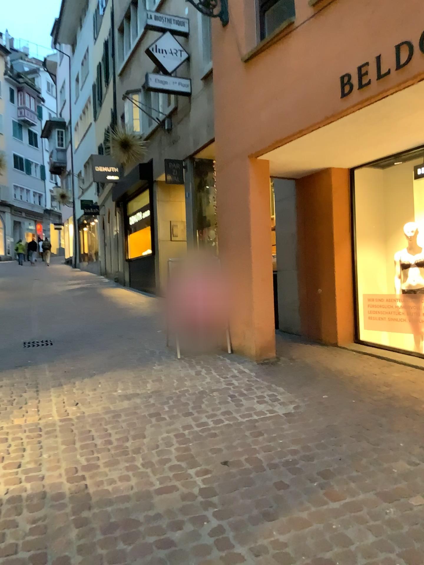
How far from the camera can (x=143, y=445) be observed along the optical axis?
2959 millimetres

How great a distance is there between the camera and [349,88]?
12.1 ft

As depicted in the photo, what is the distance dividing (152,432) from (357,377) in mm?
2046

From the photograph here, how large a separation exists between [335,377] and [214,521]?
2.41 m

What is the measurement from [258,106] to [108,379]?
10.3ft

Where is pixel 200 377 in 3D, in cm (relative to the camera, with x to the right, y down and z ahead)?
(-10, 96, 443)

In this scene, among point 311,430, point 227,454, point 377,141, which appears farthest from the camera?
point 377,141

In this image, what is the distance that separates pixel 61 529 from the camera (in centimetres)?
212

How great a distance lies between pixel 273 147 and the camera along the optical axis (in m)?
4.65

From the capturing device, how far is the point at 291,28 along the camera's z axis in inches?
170

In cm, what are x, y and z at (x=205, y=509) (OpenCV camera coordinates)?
(-3, 112, 225)

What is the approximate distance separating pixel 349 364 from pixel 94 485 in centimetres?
297

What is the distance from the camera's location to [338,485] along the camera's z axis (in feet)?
8.09

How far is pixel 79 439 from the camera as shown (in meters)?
3.07

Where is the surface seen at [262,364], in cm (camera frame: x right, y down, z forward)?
(54, 91, 486)

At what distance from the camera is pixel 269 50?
472cm

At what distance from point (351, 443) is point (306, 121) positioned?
2.75m

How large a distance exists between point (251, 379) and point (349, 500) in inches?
79.8

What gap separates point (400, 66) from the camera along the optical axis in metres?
3.30

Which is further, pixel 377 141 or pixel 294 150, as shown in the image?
pixel 294 150

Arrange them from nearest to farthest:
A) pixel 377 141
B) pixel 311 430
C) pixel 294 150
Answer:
pixel 311 430
pixel 377 141
pixel 294 150

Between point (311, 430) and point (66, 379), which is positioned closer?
point (311, 430)

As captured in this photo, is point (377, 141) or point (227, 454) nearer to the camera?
point (227, 454)
